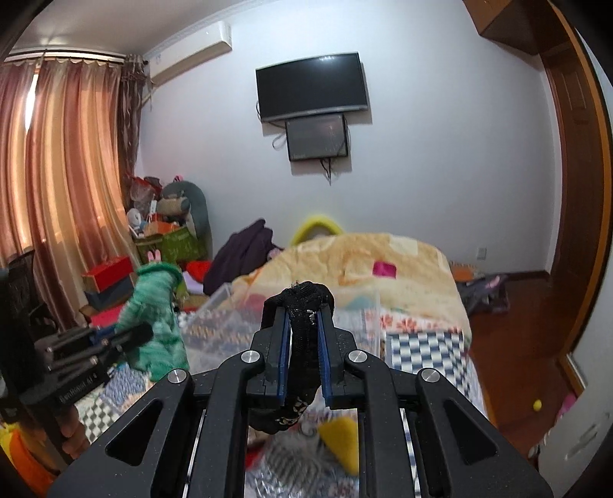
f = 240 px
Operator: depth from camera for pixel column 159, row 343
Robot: Around 16 centimetres.
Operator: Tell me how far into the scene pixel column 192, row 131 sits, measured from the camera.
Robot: 163 centimetres, roughly.
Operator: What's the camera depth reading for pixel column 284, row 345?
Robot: 9 centimetres, roughly.
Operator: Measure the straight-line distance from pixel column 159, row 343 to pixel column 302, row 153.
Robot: Roughly 149 centimetres in a straight line.
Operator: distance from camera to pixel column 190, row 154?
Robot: 171 centimetres.
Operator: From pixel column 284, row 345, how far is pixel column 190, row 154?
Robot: Close to 205 centimetres.
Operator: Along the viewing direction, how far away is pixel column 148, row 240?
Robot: 151 centimetres from the camera.
